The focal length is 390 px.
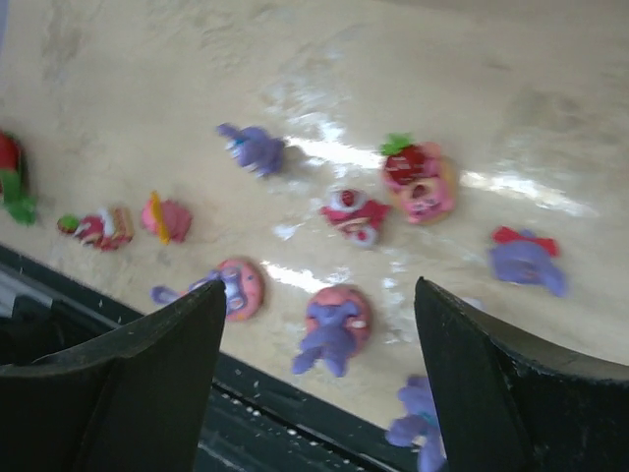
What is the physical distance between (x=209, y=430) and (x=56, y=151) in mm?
418

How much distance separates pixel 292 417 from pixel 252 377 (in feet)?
0.185

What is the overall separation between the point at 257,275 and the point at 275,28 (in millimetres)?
244

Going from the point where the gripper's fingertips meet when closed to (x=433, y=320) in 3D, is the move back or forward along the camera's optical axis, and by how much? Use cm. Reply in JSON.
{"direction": "back", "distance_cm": 2.5}

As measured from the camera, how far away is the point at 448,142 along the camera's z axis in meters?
0.312

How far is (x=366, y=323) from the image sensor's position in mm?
327

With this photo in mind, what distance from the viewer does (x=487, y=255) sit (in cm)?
30.0

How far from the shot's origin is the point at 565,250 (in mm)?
278

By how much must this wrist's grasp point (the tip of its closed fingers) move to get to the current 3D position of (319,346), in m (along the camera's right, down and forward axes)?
(-0.001, 0.061, 0.141)

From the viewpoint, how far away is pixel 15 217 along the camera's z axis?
0.504 meters

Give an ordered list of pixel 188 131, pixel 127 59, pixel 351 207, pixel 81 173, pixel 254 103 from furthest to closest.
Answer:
pixel 81 173 → pixel 127 59 → pixel 188 131 → pixel 254 103 → pixel 351 207

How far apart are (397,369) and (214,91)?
331 mm

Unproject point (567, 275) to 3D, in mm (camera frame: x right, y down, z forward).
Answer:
(178, 25, 278)

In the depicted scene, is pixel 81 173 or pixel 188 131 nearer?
pixel 188 131

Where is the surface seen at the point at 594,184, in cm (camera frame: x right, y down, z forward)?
(19.3, -4.1, 27.1)

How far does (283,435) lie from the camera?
369mm

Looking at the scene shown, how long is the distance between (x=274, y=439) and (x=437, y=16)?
16.00 inches

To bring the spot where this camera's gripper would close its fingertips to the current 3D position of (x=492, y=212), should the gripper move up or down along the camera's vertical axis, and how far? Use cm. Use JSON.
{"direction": "up", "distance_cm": 4.0}

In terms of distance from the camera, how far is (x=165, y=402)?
93mm

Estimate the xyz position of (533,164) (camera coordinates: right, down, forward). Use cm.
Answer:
(15.8, -5.8, 28.7)

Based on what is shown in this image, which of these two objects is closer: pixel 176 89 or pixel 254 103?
pixel 254 103

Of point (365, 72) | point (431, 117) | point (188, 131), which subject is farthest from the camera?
point (188, 131)

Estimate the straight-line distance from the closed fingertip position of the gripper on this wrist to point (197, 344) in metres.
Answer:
0.051

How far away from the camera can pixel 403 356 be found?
1.072 feet

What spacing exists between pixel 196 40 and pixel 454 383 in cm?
44.3

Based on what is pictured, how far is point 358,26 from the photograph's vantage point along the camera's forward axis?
0.344m

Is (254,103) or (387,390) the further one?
(254,103)
